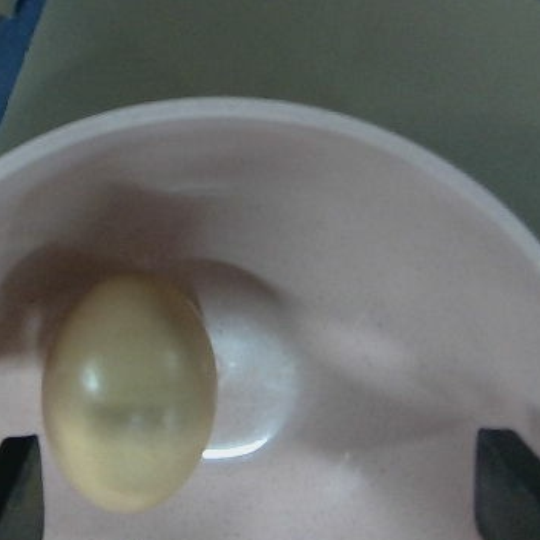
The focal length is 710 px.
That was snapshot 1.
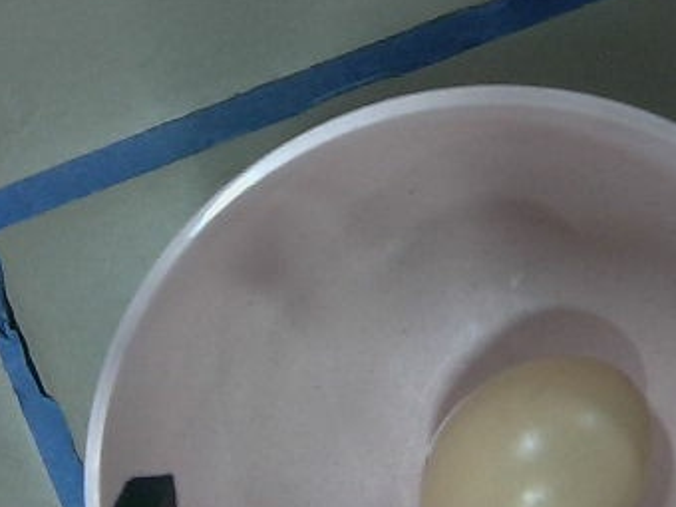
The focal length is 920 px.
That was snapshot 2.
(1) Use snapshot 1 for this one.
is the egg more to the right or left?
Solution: left
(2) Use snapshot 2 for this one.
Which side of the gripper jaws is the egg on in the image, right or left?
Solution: right
